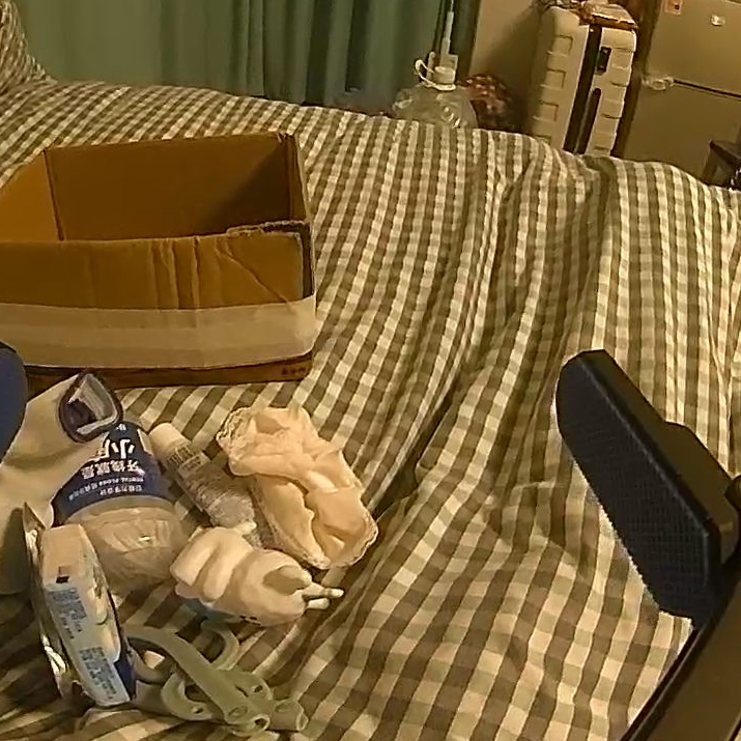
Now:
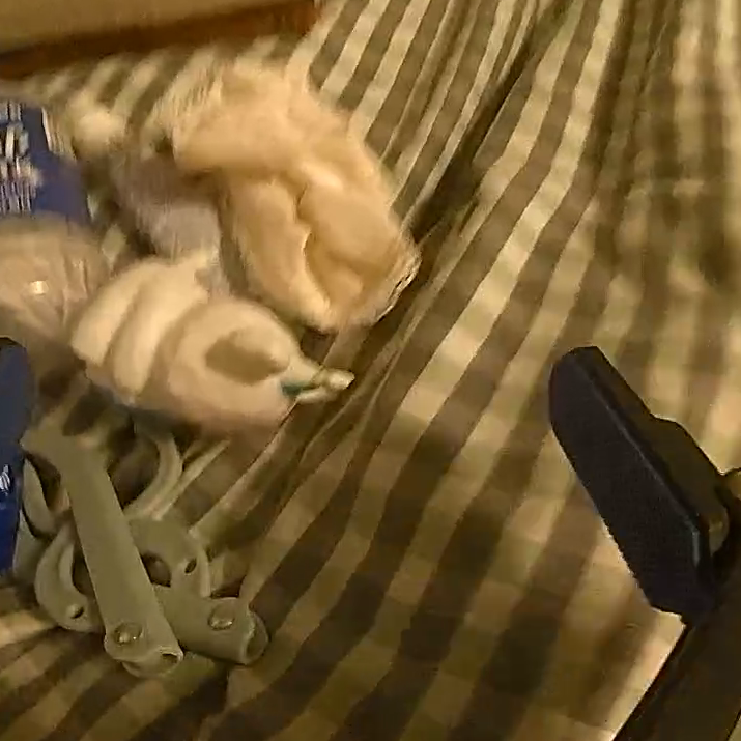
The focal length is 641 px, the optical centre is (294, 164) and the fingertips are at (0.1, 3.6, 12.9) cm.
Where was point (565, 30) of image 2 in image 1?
[483, 375]
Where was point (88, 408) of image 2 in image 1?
[165, 612]
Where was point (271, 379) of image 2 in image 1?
[297, 593]
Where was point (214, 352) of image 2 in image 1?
[268, 578]
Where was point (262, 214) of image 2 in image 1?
[284, 502]
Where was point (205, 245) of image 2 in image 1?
[246, 517]
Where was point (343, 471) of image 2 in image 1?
[342, 640]
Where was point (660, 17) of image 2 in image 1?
[551, 361]
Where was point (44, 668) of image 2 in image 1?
out of view
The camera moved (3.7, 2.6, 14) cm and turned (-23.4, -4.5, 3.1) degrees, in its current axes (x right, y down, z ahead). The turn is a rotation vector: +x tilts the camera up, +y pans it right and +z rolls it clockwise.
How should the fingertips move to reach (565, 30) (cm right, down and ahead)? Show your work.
Same point in image 1: (483, 375)
Lens distortion: too large to triangulate
Depth: about 27.3 cm
Right of the camera: about 12.6 cm
Down from the camera: about -6.2 cm
Offset = (right, down, depth) - fingertips = (12.6, -6.2, 27.3) - (0.1, 3.6, 12.9) = (12.5, -9.8, 14.4) cm
If I closed now, would that point be between the fingertips? no
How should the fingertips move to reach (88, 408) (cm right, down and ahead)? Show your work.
Same point in image 1: (165, 612)
Lens distortion: significant, but it mostly cancels in the depth
With the camera's turn undone = (165, 612) rotated by (23.4, 4.5, -3.1) degrees = (248, 296)
Parallax in x = 248 - 88 = 160 px
Pixels from centre = 248 - 294 = -46 px
Depth = (focal length * move right - pixels from centre * move ahead) / parallax = (641 * 3.7 - (-46) * 14) / 160 = (2371.7 - (-644)) / 160 = 3015.7 / 160 = 18.8 cm
Right of the camera: about -6.6 cm
Down from the camera: about 7.9 cm
Offset = (right, down, depth) - fingertips = (-6.6, 7.9, 18.8) - (0.1, 3.6, 12.9) = (-6.7, 4.3, 5.9) cm
If I closed now, would that point be between the fingertips? no
